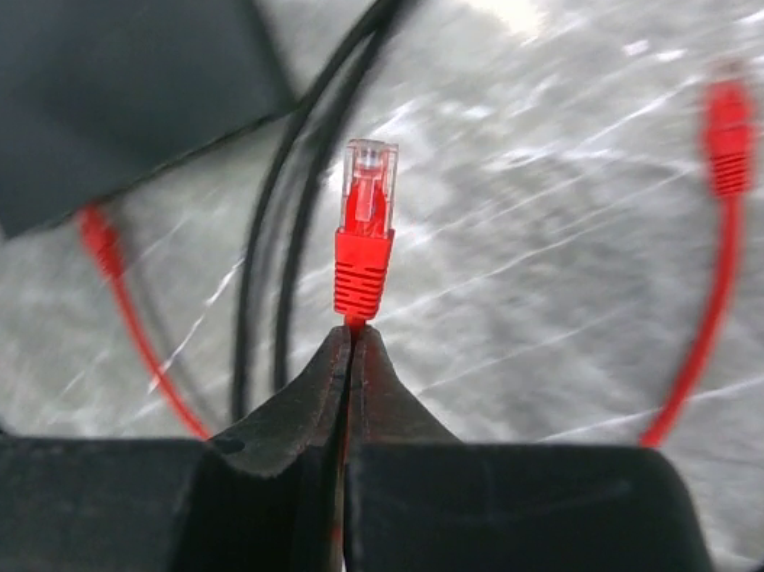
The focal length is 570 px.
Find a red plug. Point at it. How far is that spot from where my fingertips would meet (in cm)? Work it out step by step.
Where the fingertips would meet: at (353, 341), depth: about 14.9 cm
Red plug: at (366, 233), depth: about 13.6 cm
Ahead = object depth - fingertip depth = 13.6 - 14.9 = -1.3 cm
Right of the fingertips: about 0.3 cm
Down from the fingertips: about -2.7 cm
Distance = sqrt(ahead^2 + right^2 + down^2) = sqrt((-1.3)^2 + 0.3^2 + (-2.7)^2) = 3.0 cm
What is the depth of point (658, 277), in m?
0.205
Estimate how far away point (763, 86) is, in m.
0.180
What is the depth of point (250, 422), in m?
0.085
